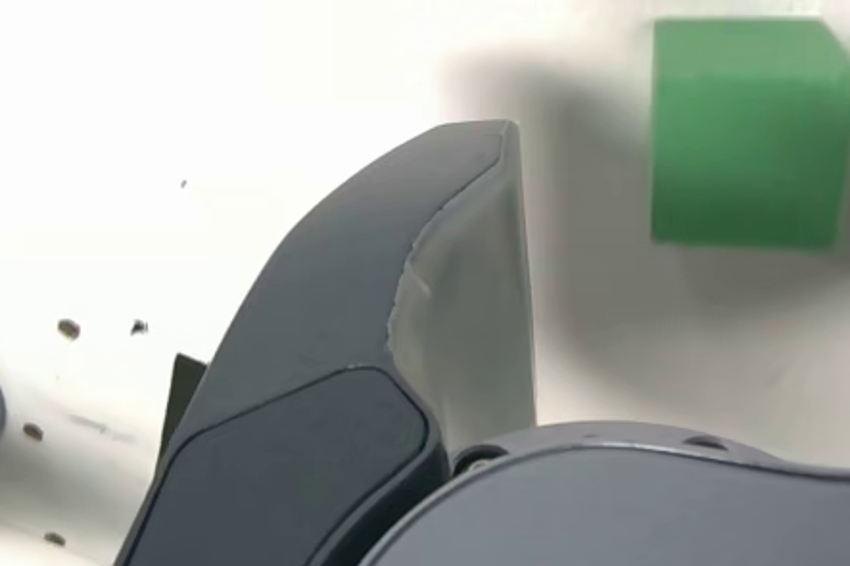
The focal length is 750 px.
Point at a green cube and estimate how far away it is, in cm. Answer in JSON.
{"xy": [749, 135], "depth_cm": 15.3}
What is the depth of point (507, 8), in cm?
18.9
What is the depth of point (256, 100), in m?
0.213
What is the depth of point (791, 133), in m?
0.152
